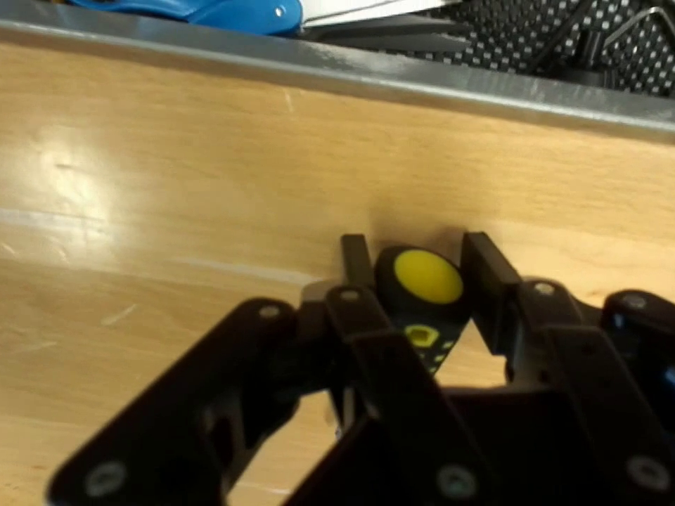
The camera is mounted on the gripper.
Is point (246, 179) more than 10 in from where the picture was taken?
No.
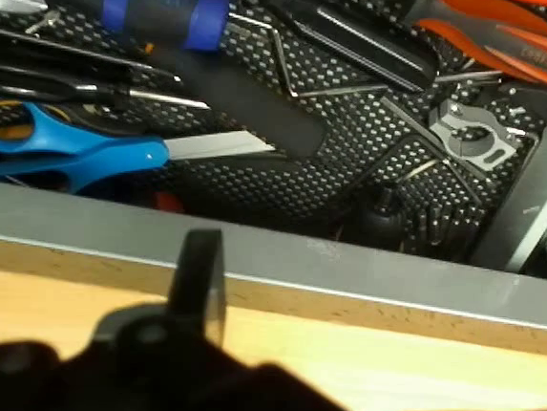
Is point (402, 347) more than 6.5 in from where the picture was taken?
Yes.
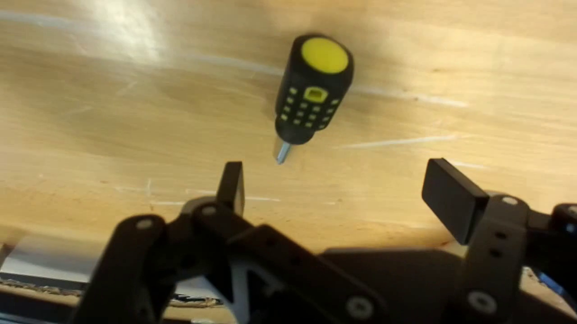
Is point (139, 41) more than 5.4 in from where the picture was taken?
Yes.
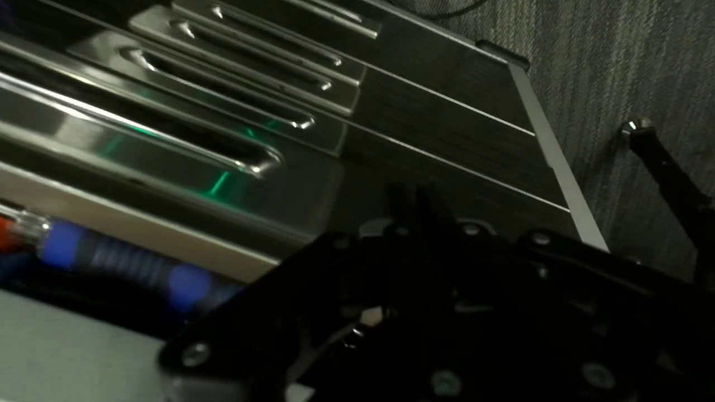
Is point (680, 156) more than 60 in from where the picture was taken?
No.
